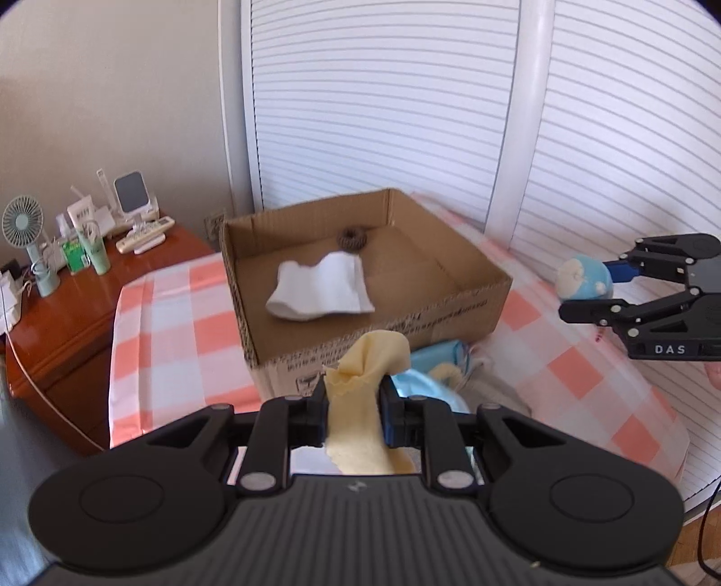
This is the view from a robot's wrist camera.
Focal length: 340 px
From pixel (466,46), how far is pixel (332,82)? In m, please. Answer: Around 0.315 metres
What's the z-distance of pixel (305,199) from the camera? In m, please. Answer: Around 0.870 metres
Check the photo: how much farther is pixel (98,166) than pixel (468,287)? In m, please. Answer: Around 0.239 metres
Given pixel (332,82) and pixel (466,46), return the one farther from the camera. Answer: Pixel (332,82)
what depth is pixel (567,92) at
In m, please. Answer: Around 0.327 metres
